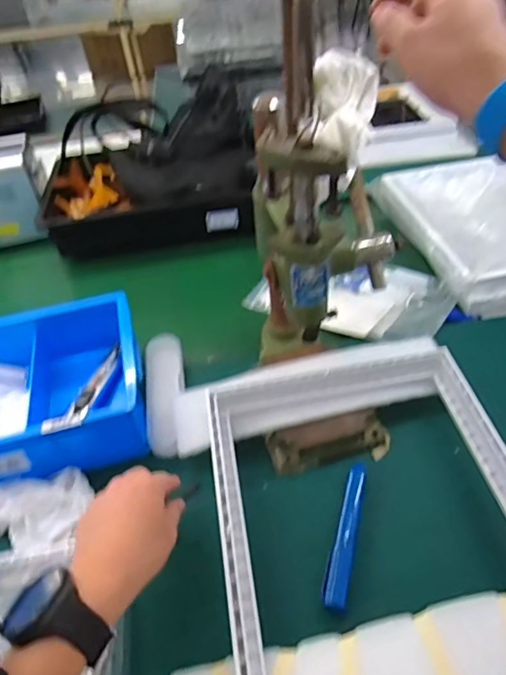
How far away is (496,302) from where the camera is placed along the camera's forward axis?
0.660 meters

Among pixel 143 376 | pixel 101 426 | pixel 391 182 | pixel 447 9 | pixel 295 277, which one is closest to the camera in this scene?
pixel 447 9

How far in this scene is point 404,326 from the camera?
0.663 meters

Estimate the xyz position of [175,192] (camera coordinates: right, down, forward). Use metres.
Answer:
(-0.126, -0.237, 0.838)

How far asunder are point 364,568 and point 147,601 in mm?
211

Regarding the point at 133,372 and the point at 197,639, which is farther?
the point at 133,372

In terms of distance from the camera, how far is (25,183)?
864 mm

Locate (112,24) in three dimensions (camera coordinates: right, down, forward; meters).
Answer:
(-0.625, -1.399, 2.293)

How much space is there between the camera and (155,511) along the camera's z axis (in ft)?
1.337

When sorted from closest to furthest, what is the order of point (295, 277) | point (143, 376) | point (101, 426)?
point (295, 277) < point (101, 426) < point (143, 376)

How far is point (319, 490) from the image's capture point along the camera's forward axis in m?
0.552

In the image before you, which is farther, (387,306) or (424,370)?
(387,306)

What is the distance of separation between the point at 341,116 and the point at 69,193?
0.600 meters

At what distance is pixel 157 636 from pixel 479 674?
0.880 ft

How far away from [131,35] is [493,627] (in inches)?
107.32

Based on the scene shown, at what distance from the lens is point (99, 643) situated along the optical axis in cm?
32.9

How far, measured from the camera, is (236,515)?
0.461 meters

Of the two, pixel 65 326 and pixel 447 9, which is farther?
pixel 65 326

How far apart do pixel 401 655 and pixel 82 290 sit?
0.732 metres

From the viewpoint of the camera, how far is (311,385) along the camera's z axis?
557 millimetres

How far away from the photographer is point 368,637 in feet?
1.294

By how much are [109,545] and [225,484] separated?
0.132 meters

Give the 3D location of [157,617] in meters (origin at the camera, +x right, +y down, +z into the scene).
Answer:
(-0.087, 0.255, 0.469)
